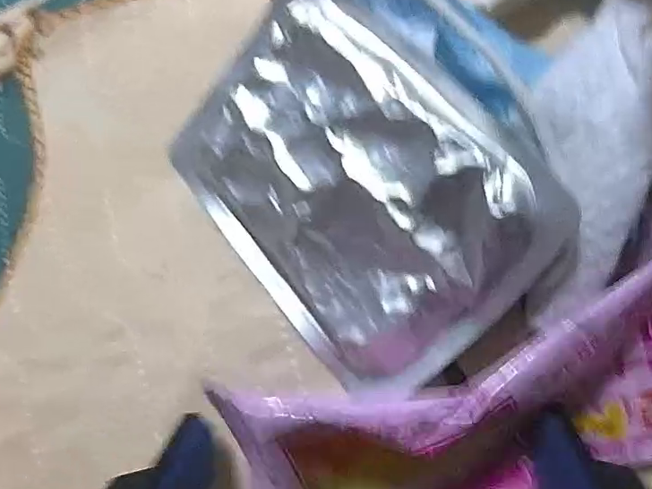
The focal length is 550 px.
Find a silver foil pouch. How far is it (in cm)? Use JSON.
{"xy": [392, 218], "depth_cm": 11.4}
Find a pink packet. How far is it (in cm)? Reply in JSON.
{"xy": [347, 473], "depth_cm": 11.4}
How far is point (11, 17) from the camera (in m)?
0.160
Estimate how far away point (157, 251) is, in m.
0.139
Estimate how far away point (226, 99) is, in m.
0.134
